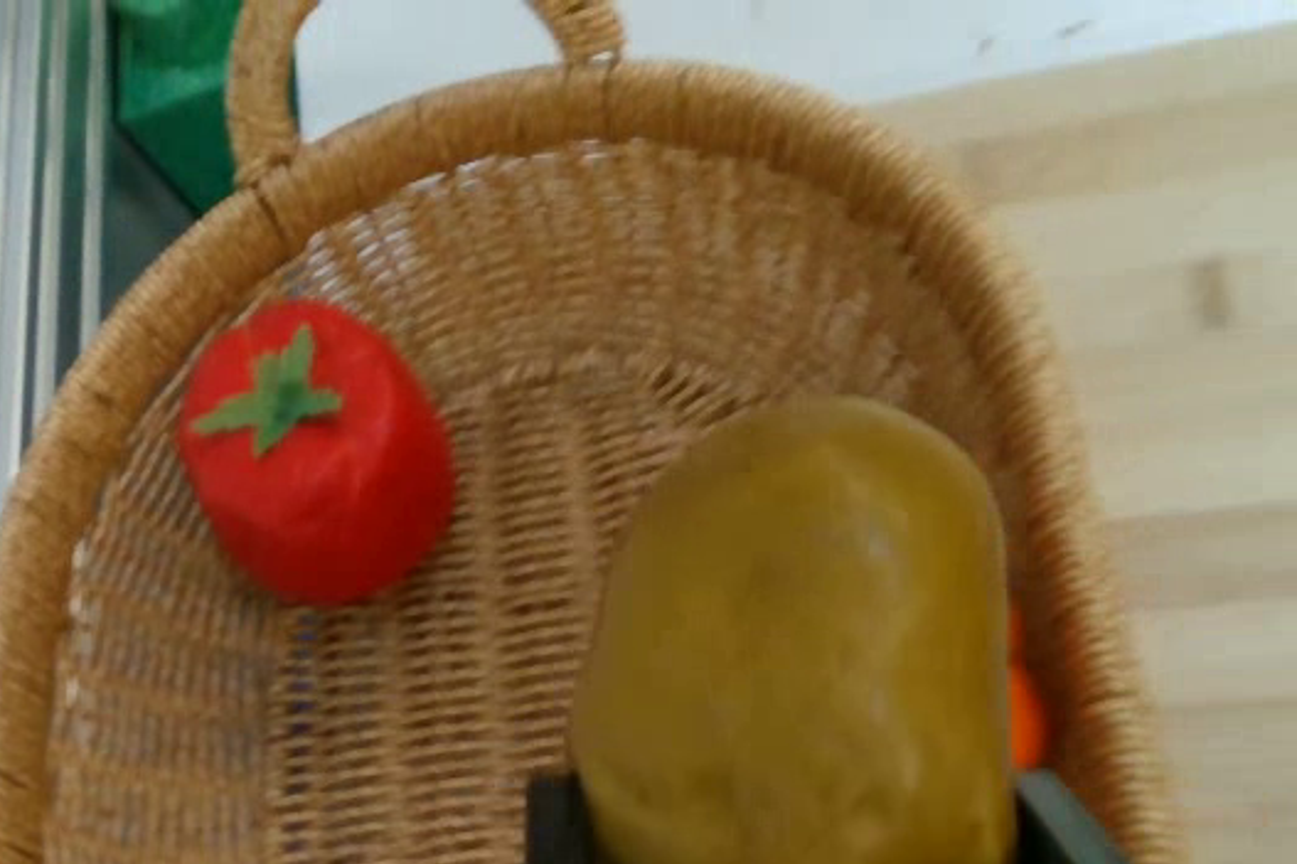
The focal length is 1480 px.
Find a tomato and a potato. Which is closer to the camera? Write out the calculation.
Tomato: at (318, 459), depth ≈ 36.5 cm
Potato: at (796, 739), depth ≈ 15.8 cm
Comparison: 15.8 < 36.5
Answer: potato
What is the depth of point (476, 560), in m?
0.413
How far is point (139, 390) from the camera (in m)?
0.405
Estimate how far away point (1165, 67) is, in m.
0.408
